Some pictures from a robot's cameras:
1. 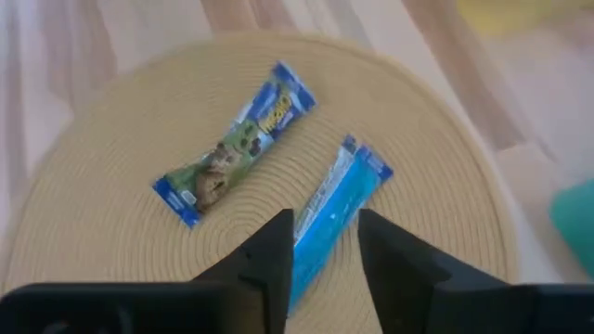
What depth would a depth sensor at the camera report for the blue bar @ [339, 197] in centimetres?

20.0 centimetres

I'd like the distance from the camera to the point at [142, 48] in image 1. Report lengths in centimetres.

27.6 centimetres

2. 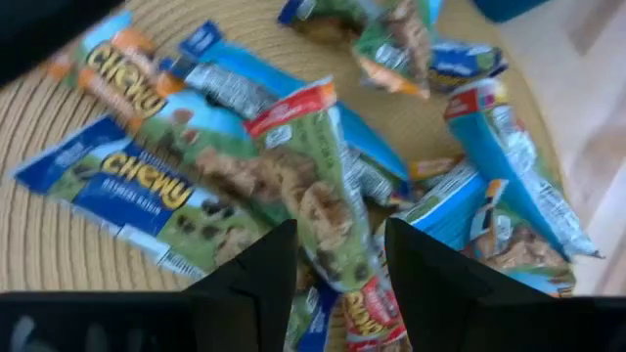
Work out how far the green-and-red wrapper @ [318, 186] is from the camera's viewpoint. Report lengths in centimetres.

13.4 centimetres

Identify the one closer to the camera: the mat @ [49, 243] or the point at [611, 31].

The mat @ [49, 243]

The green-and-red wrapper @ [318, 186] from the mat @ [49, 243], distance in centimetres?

11.3 centimetres

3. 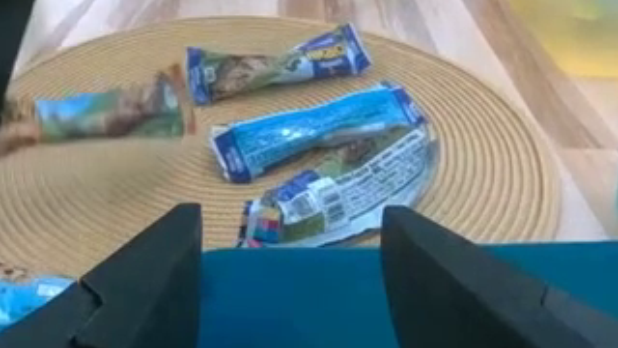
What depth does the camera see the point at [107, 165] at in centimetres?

35.6 centimetres

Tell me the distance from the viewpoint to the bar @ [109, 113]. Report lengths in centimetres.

32.3 centimetres

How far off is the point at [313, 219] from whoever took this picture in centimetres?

29.2 centimetres

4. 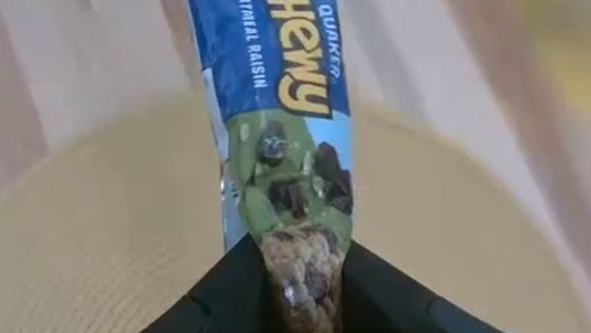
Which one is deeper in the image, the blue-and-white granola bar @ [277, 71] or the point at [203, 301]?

The blue-and-white granola bar @ [277, 71]

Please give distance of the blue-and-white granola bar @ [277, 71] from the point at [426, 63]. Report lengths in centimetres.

23.7 centimetres

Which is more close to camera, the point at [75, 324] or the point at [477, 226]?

The point at [75, 324]

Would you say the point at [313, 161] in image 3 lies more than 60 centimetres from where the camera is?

No

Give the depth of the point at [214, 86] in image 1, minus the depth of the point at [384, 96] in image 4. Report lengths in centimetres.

-5.2 centimetres

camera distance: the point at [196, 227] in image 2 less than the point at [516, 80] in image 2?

Yes

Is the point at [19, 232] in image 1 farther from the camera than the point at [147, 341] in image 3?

Yes

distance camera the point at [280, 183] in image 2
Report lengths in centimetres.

13.7 centimetres

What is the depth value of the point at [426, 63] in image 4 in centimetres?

31.9 centimetres

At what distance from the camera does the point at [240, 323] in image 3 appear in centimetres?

23.1 centimetres

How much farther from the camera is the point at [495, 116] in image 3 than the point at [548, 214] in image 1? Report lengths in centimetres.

21.1 centimetres

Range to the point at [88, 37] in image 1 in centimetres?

28.5 centimetres

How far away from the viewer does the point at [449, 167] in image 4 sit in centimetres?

29.8 centimetres

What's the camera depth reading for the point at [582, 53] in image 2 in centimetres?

27.8 centimetres

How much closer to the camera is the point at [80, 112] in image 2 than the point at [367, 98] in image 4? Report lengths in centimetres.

16.9 centimetres

